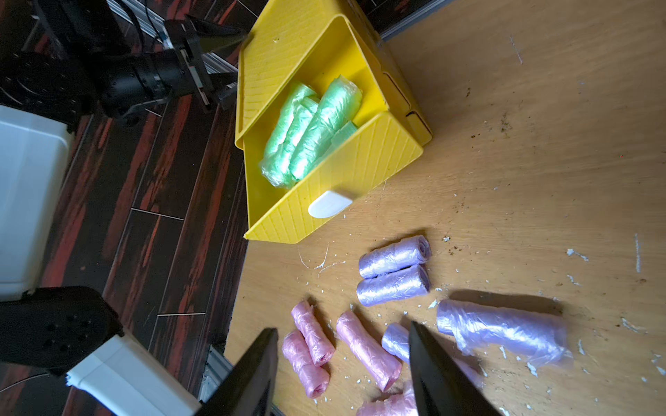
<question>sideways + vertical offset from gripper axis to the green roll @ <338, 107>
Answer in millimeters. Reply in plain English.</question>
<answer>Move the gripper 1 millimetre to the left and 66 millimetres up.</answer>
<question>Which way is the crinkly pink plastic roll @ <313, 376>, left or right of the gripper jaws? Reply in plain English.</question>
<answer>The crinkly pink plastic roll @ <313, 376>? left.</answer>
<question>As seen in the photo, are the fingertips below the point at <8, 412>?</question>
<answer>No.</answer>
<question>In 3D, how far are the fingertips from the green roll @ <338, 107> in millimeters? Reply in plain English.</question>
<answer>205 millimetres away.</answer>
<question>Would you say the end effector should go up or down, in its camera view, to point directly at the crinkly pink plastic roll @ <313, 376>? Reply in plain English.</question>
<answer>Shift down.</answer>
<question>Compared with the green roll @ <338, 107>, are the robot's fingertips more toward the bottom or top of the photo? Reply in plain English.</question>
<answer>The robot's fingertips are closer to the bottom edge than the green roll @ <338, 107>.</answer>
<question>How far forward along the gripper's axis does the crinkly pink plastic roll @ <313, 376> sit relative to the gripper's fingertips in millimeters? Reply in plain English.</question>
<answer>153 millimetres ahead.</answer>
